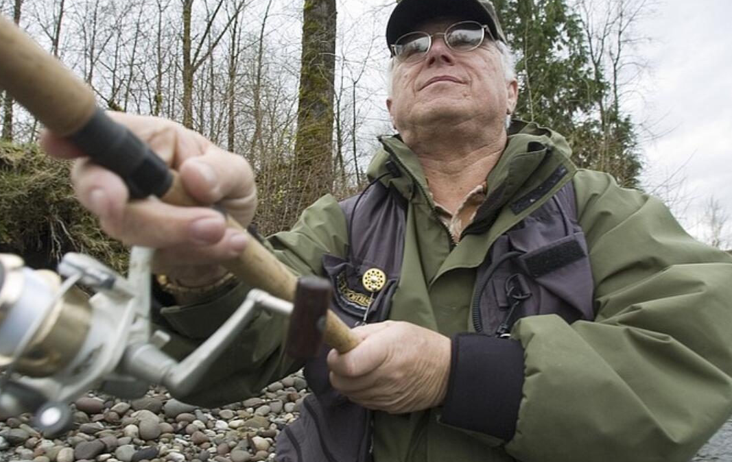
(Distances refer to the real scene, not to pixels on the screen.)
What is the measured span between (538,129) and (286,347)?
5.53ft

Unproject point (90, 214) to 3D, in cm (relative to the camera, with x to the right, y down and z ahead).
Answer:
(-276, -16, 564)

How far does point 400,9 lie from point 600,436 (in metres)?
1.83

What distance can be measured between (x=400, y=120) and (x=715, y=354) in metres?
1.39

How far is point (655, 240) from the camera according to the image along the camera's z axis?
181 centimetres

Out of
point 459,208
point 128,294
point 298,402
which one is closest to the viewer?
point 128,294

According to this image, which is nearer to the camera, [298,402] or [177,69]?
[298,402]

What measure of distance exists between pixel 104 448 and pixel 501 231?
3.34m

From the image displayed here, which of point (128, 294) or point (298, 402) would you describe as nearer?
point (128, 294)

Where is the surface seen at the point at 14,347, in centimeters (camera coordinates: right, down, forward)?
(-52, 17, 83)

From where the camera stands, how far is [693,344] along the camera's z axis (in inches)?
63.0

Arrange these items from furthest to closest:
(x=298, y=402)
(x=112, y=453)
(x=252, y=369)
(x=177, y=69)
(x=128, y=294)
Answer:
(x=177, y=69) > (x=298, y=402) > (x=112, y=453) > (x=252, y=369) > (x=128, y=294)

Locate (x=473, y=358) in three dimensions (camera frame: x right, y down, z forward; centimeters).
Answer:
(29, 35, 157)

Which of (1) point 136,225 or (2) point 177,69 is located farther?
(2) point 177,69

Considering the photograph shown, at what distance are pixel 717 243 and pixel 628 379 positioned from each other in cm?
2349

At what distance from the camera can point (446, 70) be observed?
7.52 ft

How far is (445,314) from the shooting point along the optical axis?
190 cm

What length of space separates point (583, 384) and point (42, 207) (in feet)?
17.9

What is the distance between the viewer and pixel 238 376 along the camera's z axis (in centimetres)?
179

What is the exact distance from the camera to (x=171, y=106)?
1097cm

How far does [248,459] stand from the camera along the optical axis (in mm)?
4090

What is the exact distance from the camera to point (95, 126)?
903mm

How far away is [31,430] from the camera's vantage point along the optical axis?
3907 millimetres
